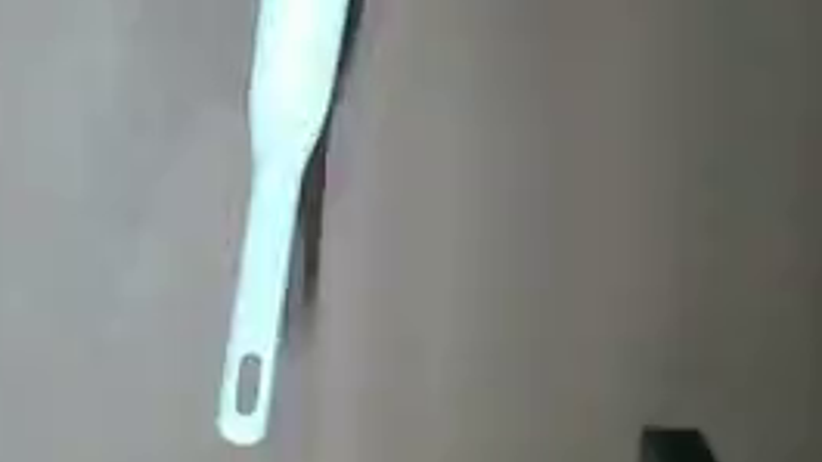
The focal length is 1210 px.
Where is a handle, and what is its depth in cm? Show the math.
Location: (277, 181)
Edges: (238, 445), (281, 163)
Size in the image = √((281 − 238)² + (445 − 163)²) = 285 px
Real size ≈ 12.9 cm
Depth = focal length × real size / size in the image = 1210 × 12.9 / 285 = 54.8 cm
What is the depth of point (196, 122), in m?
0.606
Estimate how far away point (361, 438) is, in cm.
63.7
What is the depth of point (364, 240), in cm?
61.8
